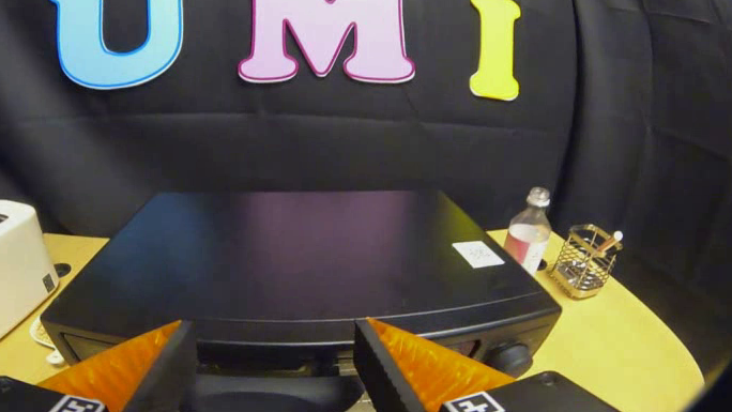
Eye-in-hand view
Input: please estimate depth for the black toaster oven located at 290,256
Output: Roughly 238 millimetres.
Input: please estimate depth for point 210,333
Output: Roughly 156 millimetres.
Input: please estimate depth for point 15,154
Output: Roughly 469 millimetres.
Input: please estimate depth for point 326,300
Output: Roughly 196 millimetres.
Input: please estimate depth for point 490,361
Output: Roughly 203 millimetres.
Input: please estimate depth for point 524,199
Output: Roughly 948 millimetres.
